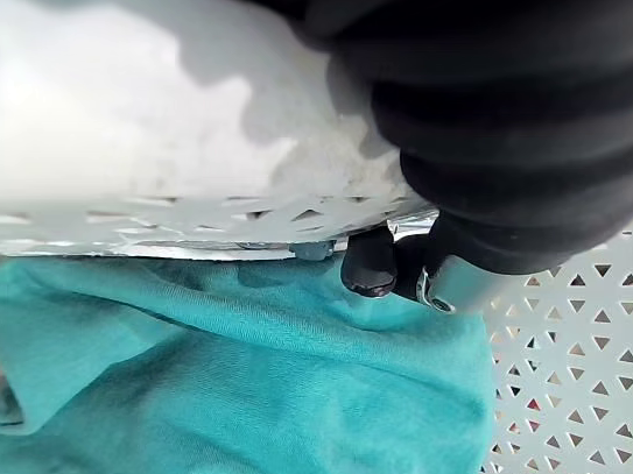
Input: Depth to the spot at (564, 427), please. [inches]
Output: About 5.7 in
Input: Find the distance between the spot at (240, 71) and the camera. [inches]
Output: About 2.0 in
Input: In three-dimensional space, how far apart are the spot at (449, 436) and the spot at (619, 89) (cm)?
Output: About 12.9 cm
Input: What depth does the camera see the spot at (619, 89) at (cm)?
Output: About 4.2 cm
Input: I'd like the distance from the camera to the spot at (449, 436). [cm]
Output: About 13.0 cm
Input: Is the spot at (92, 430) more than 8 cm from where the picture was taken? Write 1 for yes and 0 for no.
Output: 1
